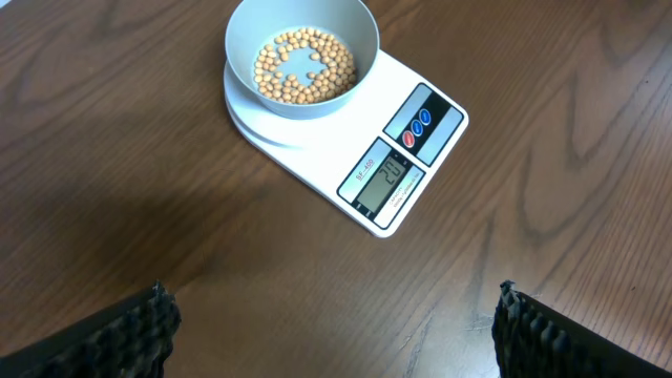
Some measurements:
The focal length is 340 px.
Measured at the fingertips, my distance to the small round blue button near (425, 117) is 26.5 cm.
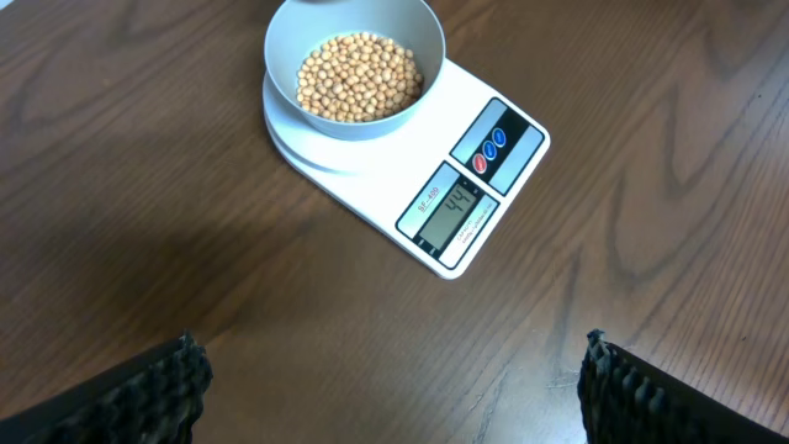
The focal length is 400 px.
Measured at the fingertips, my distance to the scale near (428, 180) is 22.4 cm.
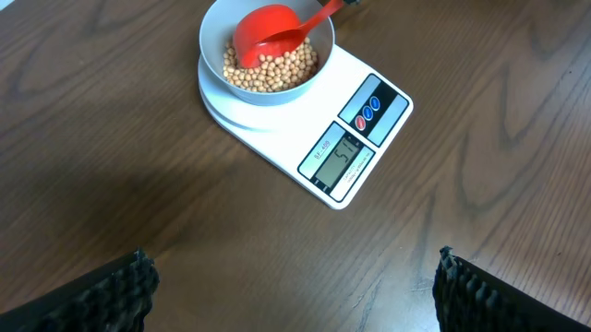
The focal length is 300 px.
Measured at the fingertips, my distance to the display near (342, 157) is 22.2 cm.
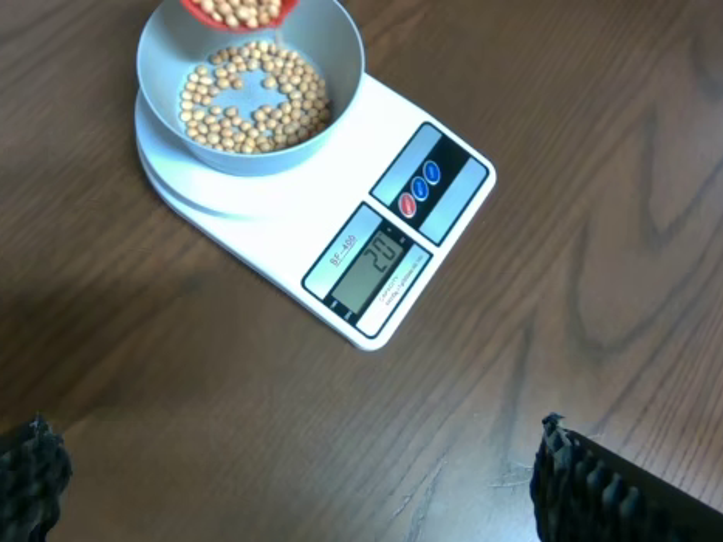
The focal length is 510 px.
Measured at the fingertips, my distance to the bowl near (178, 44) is 27.0 cm.
